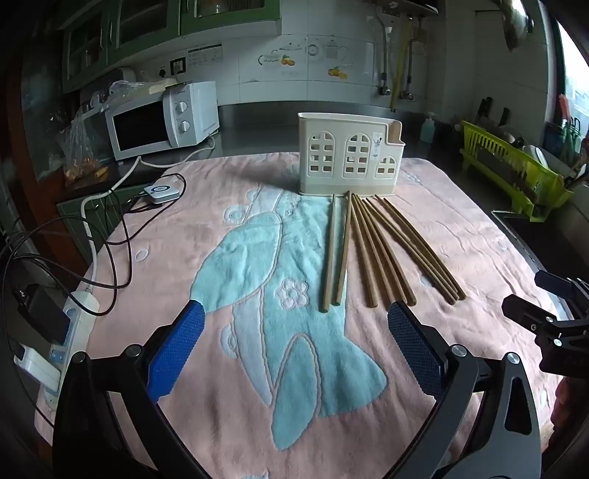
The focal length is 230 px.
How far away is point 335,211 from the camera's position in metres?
0.371

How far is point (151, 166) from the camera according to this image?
63.3 cm

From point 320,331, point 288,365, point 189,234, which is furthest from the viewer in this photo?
point 189,234

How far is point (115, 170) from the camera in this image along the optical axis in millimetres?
661

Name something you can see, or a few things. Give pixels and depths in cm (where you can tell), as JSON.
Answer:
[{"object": "chopsticks", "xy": [368, 251], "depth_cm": 29.9}, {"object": "holder", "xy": [350, 155], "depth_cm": 36.3}, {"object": "green rack", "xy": [515, 173]}, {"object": "towel", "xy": [147, 228], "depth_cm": 33.2}, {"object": "microwave", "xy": [162, 122], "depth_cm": 65.3}]

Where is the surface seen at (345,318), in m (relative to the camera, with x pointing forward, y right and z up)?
(0.221, 0.050, -0.083)

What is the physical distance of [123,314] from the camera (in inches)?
8.09

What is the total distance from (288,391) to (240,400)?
0.042 meters

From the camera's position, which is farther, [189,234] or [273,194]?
[273,194]

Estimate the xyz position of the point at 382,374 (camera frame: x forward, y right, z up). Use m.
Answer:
(0.171, 0.079, -0.125)

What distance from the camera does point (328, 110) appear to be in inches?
38.92

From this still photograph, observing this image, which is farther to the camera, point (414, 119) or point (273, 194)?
point (414, 119)

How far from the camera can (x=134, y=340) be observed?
0.601 ft

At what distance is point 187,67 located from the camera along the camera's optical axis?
0.788m

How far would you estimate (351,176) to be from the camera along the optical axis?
1.279 feet

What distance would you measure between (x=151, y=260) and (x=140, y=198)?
23.5 cm

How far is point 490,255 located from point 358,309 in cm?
27.3

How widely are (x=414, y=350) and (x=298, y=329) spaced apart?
0.493 feet
